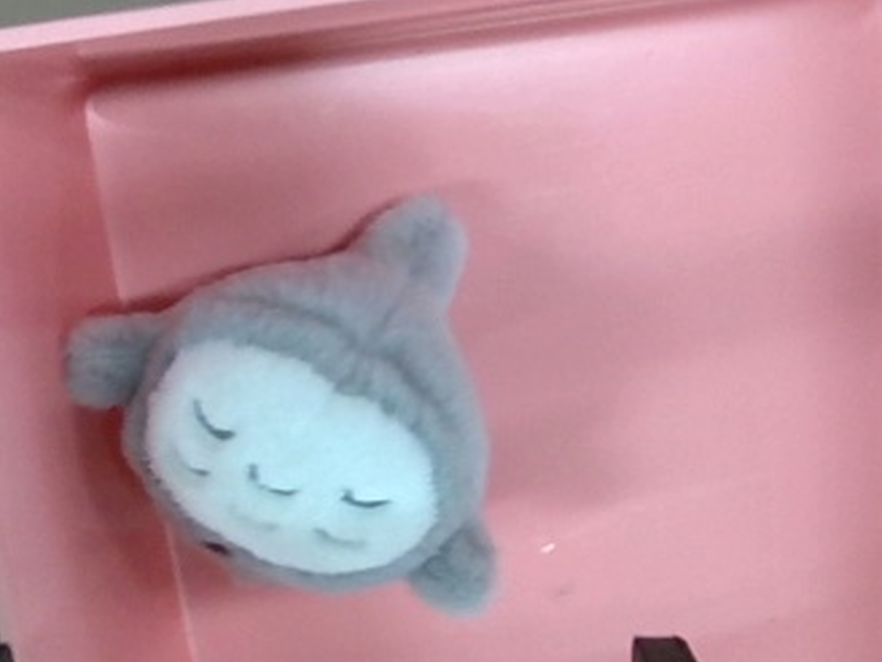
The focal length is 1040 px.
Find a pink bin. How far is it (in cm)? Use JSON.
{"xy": [832, 200], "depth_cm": 28.9}
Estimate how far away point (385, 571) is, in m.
0.243
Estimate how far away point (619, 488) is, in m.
0.308
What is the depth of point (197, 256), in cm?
29.0
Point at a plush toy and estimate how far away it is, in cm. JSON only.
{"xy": [299, 407], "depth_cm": 22.2}
